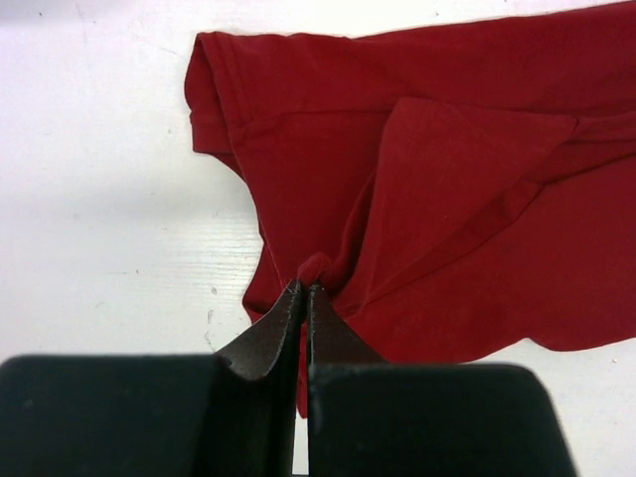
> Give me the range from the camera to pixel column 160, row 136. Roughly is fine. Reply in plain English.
That's 28 centimetres.
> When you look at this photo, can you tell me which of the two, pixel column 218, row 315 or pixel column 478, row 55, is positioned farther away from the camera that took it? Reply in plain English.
That's pixel column 218, row 315.
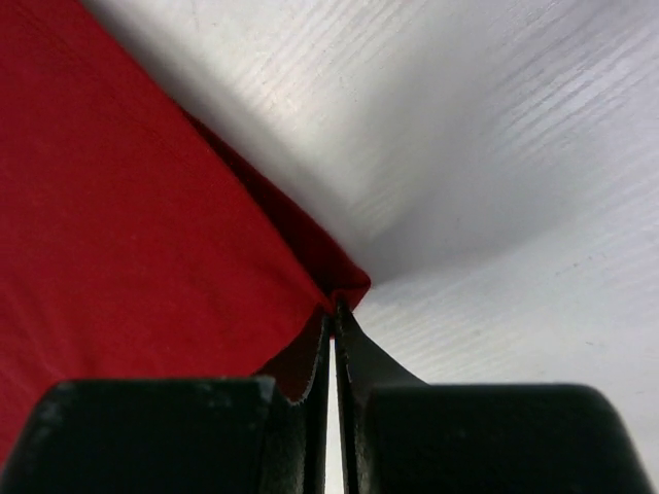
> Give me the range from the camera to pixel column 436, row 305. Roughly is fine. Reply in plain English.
That's 15 centimetres.
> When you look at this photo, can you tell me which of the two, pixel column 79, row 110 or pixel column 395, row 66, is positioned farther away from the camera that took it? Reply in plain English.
That's pixel column 79, row 110.
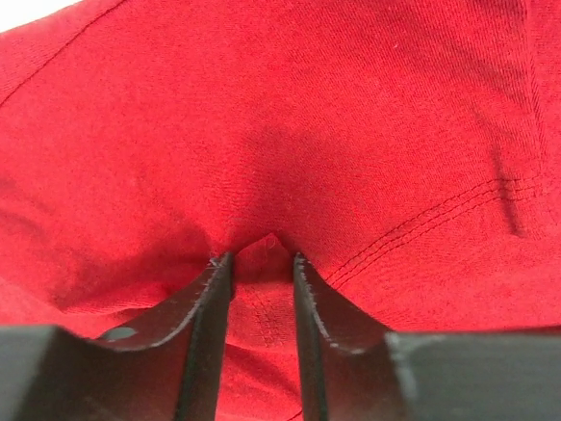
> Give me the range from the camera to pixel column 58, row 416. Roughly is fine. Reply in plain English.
That's 4 centimetres.
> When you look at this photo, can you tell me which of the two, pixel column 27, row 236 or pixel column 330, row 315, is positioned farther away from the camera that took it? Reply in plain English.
That's pixel column 27, row 236.
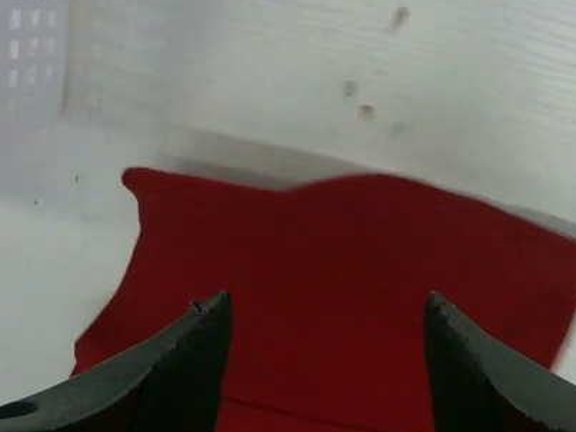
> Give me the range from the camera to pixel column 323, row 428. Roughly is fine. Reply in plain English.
That's 26 centimetres.
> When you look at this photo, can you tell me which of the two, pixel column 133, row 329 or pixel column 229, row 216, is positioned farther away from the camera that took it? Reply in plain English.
That's pixel column 133, row 329.
